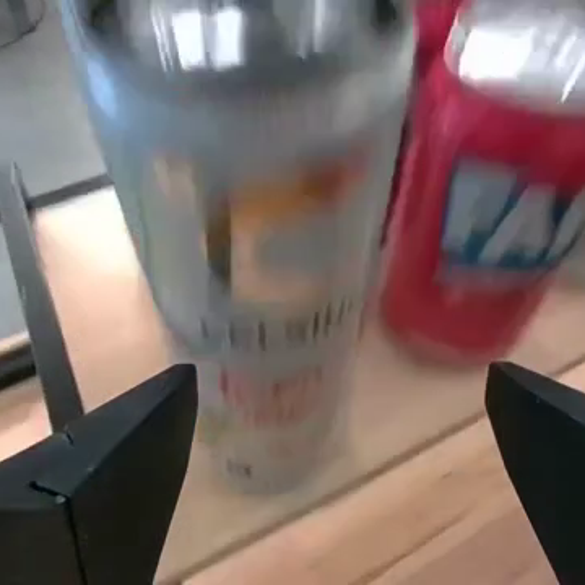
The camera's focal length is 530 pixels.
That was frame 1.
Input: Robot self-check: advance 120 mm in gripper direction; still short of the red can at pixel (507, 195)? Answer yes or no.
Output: no
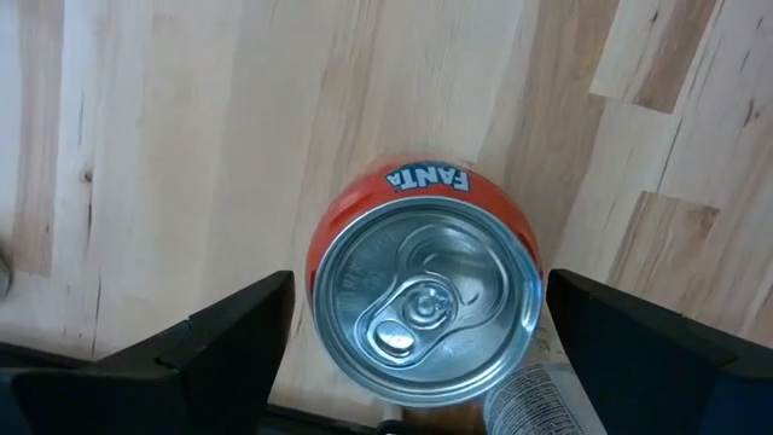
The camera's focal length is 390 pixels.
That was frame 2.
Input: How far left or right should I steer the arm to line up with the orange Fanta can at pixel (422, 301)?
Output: left 2 mm
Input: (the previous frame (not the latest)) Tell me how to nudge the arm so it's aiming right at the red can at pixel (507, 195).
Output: right 47 mm, then up 32 mm
